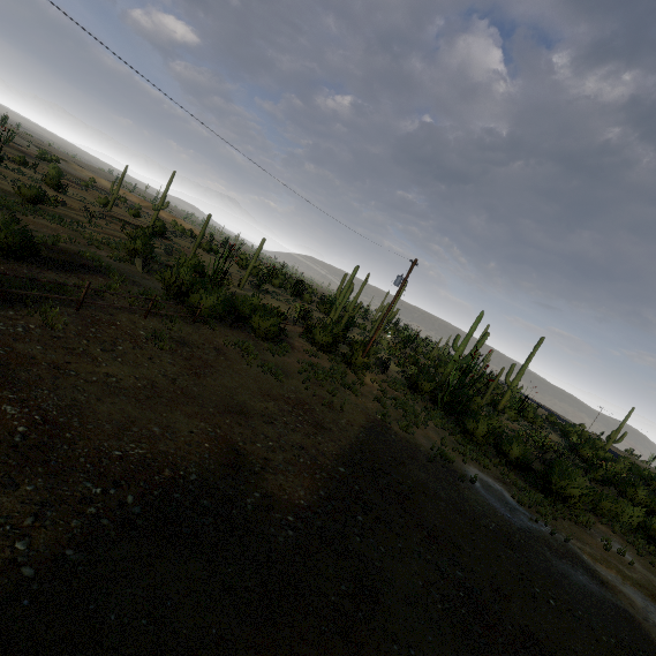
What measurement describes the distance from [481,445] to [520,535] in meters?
9.18

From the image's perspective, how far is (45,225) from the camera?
22697mm

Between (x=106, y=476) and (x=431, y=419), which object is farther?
(x=431, y=419)

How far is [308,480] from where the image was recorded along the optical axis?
27.7ft

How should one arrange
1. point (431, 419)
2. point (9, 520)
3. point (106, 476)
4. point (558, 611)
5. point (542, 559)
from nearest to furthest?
point (9, 520), point (106, 476), point (558, 611), point (542, 559), point (431, 419)

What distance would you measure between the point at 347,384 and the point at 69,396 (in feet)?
44.8

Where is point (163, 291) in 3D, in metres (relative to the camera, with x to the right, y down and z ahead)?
(-8.43, -1.88, 18.49)

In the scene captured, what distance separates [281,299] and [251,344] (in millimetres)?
32043

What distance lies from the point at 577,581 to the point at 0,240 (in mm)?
20584

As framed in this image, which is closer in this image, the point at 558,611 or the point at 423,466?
the point at 558,611

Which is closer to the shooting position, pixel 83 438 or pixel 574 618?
pixel 83 438

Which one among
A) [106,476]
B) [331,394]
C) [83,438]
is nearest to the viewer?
[106,476]

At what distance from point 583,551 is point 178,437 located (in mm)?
15579

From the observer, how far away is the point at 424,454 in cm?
1536

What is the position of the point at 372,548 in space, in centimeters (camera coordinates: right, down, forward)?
(88, 434, 735)

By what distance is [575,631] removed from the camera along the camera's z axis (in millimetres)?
8516

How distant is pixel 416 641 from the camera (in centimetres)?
565

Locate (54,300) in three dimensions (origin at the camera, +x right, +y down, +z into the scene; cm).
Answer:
(-831, -84, 1088)

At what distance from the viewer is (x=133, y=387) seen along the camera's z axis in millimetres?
8421

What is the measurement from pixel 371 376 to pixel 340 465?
15.2 m

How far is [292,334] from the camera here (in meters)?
24.5

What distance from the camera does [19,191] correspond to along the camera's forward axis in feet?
84.8

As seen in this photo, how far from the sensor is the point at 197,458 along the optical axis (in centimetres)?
702
